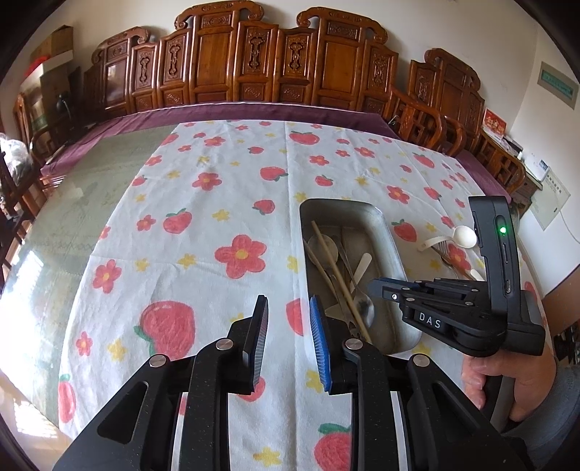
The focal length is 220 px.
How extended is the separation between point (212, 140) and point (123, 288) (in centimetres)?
41.1

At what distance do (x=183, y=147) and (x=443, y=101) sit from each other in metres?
1.54

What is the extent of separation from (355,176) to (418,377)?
17.29 inches

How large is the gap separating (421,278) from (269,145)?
426 millimetres

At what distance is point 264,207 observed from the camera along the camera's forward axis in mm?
355

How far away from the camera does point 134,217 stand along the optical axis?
0.32 m

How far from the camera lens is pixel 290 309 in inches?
10.11

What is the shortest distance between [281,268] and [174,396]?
0.23 meters

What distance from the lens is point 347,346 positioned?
3.08 inches

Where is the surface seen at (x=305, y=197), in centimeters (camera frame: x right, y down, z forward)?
(2.7, -8.5, 37.9)

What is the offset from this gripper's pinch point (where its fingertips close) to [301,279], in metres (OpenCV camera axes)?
(0.012, -0.001, 0.102)

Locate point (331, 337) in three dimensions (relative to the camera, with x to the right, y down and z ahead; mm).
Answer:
(18, 39, 88)

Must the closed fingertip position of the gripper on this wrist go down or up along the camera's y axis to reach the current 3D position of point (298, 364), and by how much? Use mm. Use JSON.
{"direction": "down", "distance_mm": 92}

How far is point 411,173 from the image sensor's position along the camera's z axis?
496mm

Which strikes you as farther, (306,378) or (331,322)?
(306,378)

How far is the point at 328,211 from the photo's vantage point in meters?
0.31

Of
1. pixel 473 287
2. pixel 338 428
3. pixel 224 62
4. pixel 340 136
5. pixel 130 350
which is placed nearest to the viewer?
pixel 473 287

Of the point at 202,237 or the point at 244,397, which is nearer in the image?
the point at 244,397

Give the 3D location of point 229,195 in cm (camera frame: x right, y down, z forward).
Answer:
(-10.3, -8.8, 36.6)

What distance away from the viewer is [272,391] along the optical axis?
7.72 inches

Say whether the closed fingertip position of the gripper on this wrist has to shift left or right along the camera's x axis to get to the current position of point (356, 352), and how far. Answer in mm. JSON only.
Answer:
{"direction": "right", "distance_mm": 25}

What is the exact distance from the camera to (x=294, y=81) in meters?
0.98

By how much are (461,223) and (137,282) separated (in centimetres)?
63.0

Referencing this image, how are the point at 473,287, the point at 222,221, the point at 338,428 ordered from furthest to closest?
1. the point at 222,221
2. the point at 338,428
3. the point at 473,287

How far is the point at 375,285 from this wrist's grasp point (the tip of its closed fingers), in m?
0.13

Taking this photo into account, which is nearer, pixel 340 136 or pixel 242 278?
pixel 242 278

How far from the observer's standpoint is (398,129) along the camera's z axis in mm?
962
